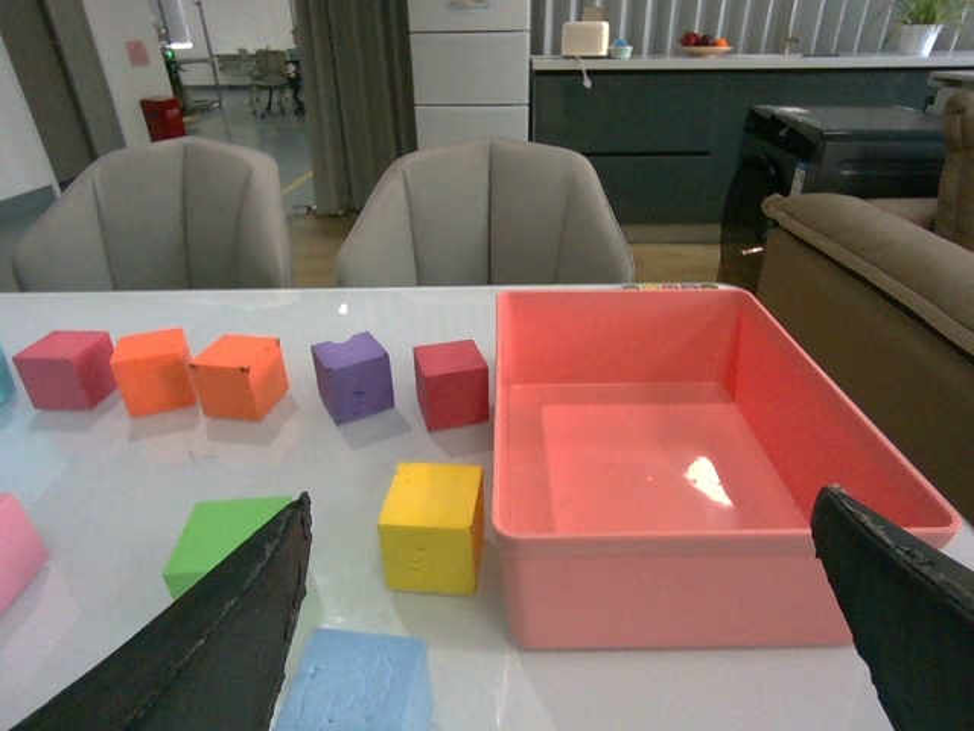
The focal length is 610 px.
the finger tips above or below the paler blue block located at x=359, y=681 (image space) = above
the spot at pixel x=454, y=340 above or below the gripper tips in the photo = above
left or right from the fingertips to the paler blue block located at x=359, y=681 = left
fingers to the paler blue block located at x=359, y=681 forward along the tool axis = 9.8 cm
